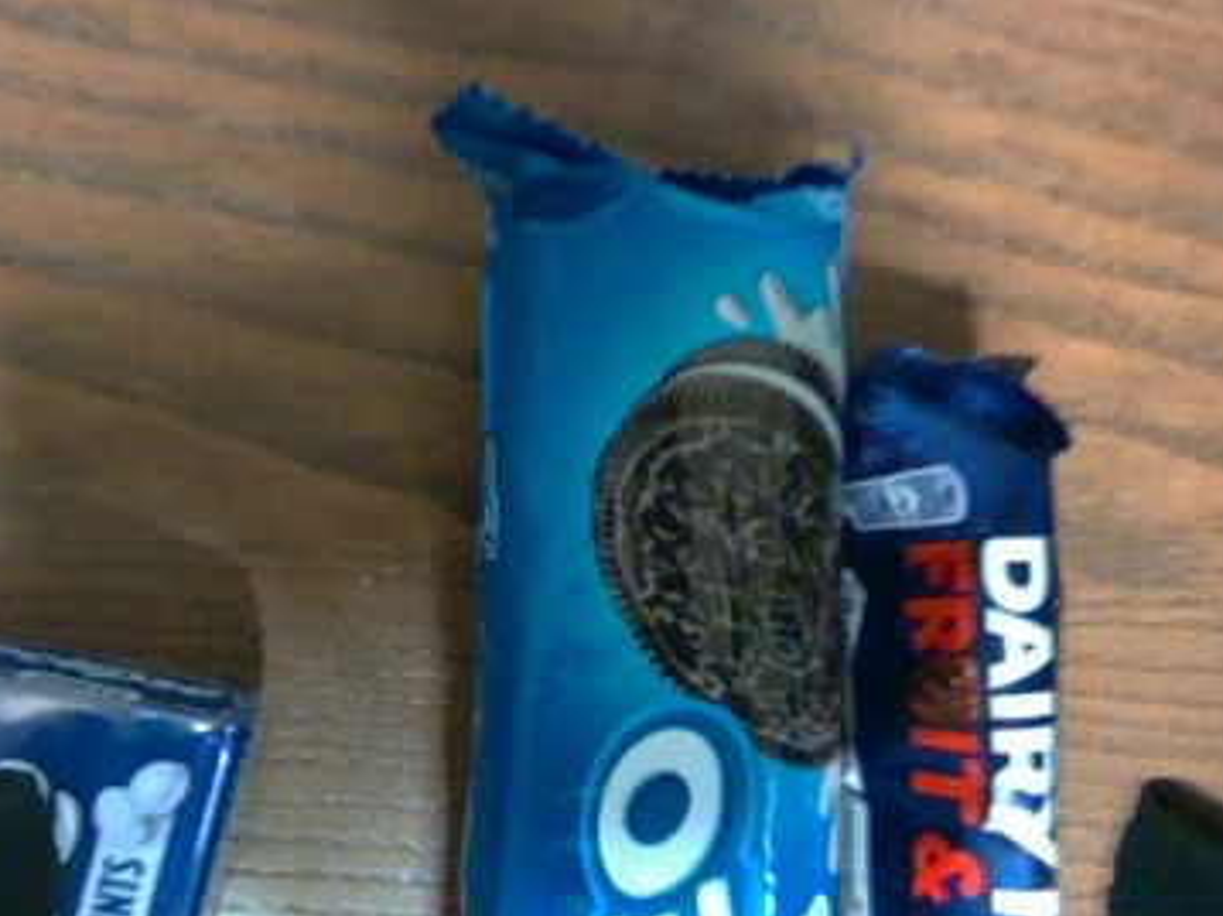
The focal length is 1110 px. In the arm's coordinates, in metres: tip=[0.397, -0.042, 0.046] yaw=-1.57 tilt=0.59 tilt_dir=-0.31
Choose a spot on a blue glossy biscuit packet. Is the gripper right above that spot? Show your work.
Blue glossy biscuit packet: at (661, 678)
Going straight down, the gripper lands at: (526, 786)
Gap right in the picture ≈ 0.013 m
Gap up in the picture ≈ 0.011 m
Picture right, in the arm's axes = (cos(yaw), sin(yaw)) = (cos(-1.57), sin(-1.57)) = (0.001, -1.000)
Picture up, in the arm's axes = (-sin(yaw), cos(yaw)) = (1.000, 0.001)
Move = gap right * picture right + gap up * picture up = 0.013 * (0.001, -1.000) + 0.011 * (1.000, 0.001) = (0.011, -0.013) m
Target = tip + move = (0.397, -0.042) + (0.011, -0.013) = (0.408, -0.055) m
Length of the move = sqrt(0.011^2 + (-0.013)^2) = 0.017 m
Lined up (within 0.02 m)? 0.017 < 0.02, so yes
